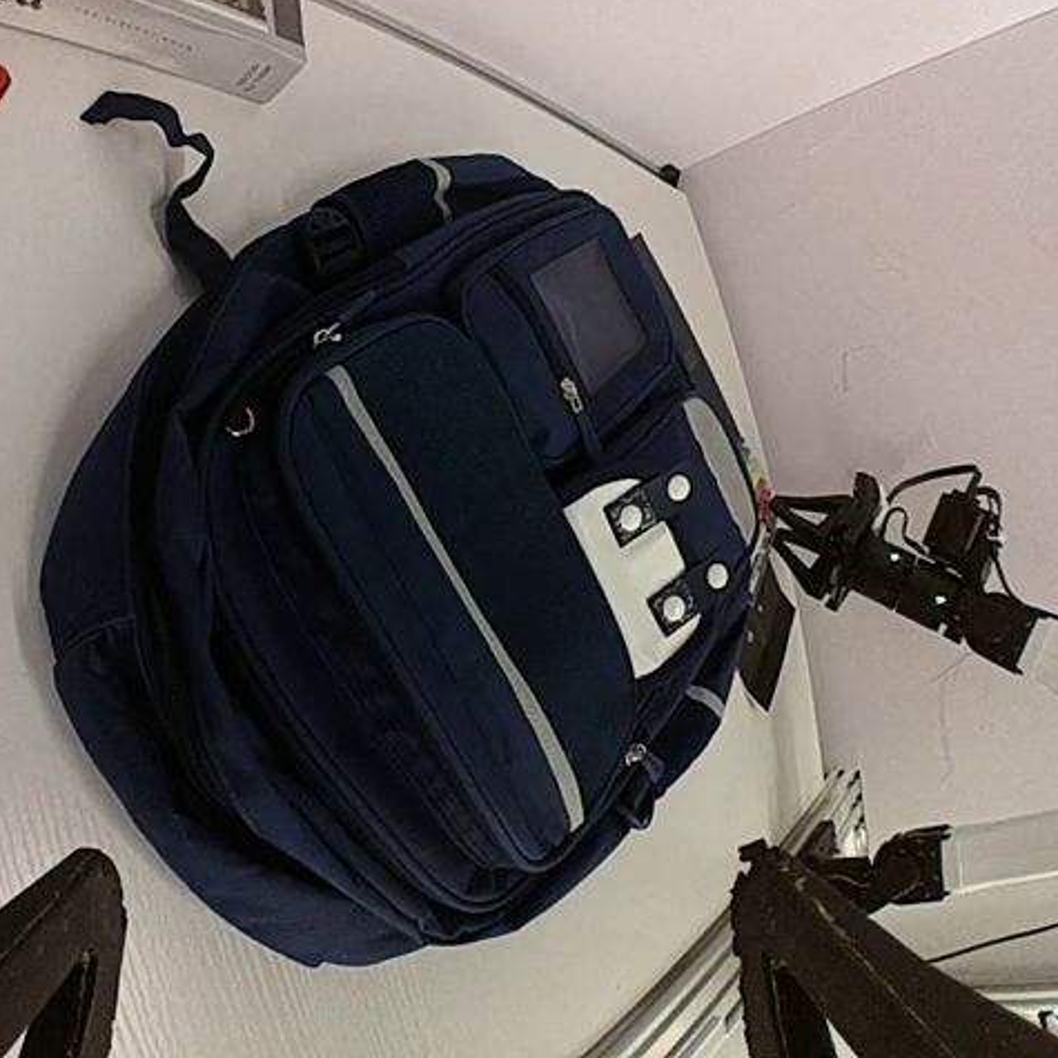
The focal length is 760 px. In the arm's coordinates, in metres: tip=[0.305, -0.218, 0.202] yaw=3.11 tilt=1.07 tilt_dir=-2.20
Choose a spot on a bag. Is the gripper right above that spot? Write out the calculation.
Bag: at (395, 578)
Spot straight below the gripper: (27, 804)
Error right in the picture ≈ 0.098 m
Error up in the picture ≈ 0.089 m
Picture right, in the arm's axes = (cos(yaw), sin(yaw)) = (cos(3.11), sin(3.11)) = (-1.000, 0.032)
Picture up, in the arm's axes = (-sin(yaw), cos(yaw)) = (-0.032, -1.000)
Move = error right × picture right + error up × picture up = 0.098 × (-1.000, 0.032) + 0.089 × (-0.032, -1.000) = (-0.101, -0.086) m
Goal = tip + move = (0.305, -0.218) + (-0.101, -0.086) = (0.204, -0.304) m
Length of the move = √((-0.101)² + (-0.086)²) = 0.133 m
Lined up (within 0.02 m)? 0.133 ≥ 0.02, so no
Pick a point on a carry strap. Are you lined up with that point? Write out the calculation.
Carry strap: at (197, 250)
Spot straight below the gripper: (27, 804)
Error right in the picture ≈ 0.030 m
Error up in the picture ≈ 0.240 m
Picture right, in the arm's axes = (cos(yaw), sin(yaw)) = (cos(3.11), sin(3.11)) = (-1.000, 0.032)
Picture up, in the arm's axes = (-sin(yaw), cos(yaw)) = (-0.032, -1.000)
Move = error right × picture right + error up × picture up = 0.030 × (-1.000, 0.032) + 0.240 × (-0.032, -1.000) = (-0.038, -0.239) m
Goal = tip + move = (0.305, -0.218) + (-0.038, -0.239) = (0.267, -0.457) m
Length of the move = √((-0.038)² + (-0.239)²) = 0.242 m
Lined up (within 0.02 m)? 0.242 ≥ 0.02, so no
